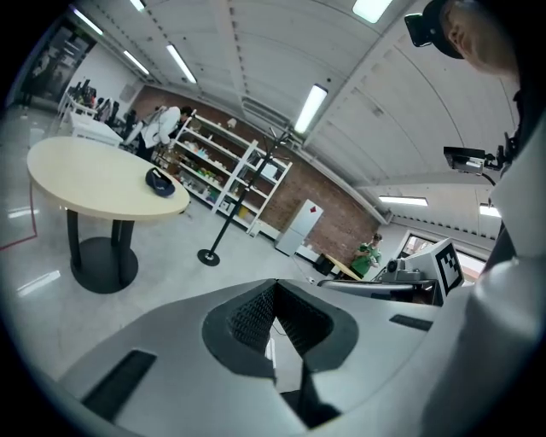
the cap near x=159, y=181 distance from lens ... 0.57 meters
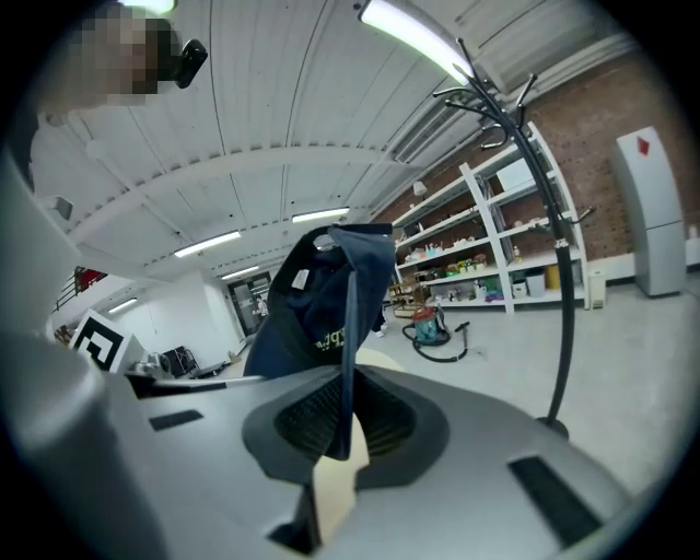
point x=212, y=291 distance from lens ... 3.97 meters
